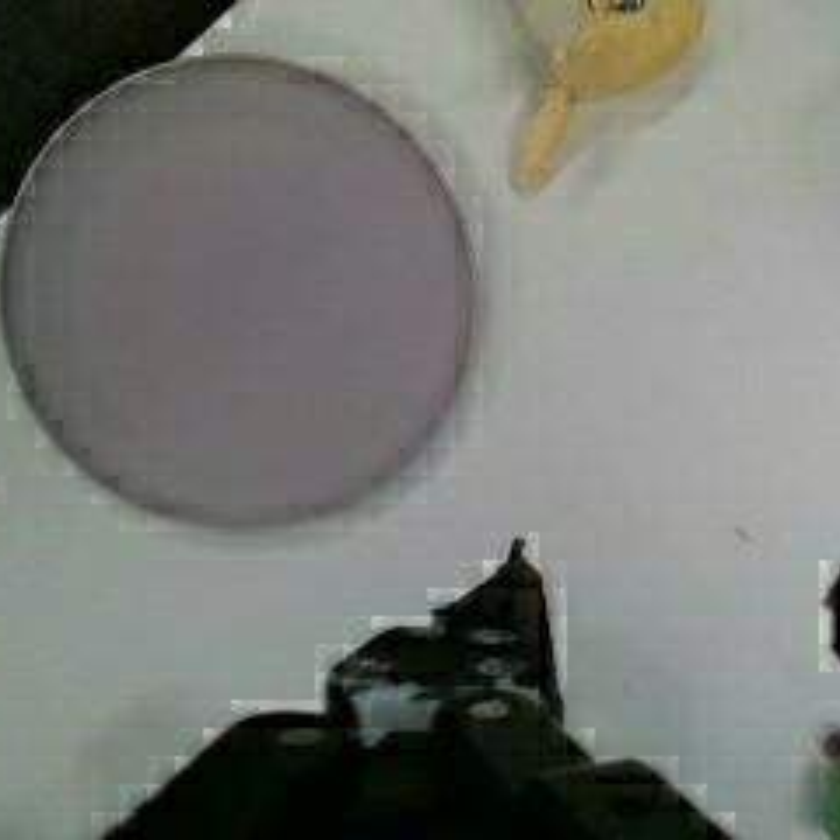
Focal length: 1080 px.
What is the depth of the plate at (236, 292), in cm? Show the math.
Actual size: about 24.0 cm
Edges: (238, 54), (238, 523)
Size in the image = 523 - 54 = 469 px
Depth = focal length * actual size / size in the image = 1080 * 24.0 / 469 = 55.3 cm
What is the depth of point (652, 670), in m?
0.577
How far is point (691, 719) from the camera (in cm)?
57.8
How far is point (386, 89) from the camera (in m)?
0.573
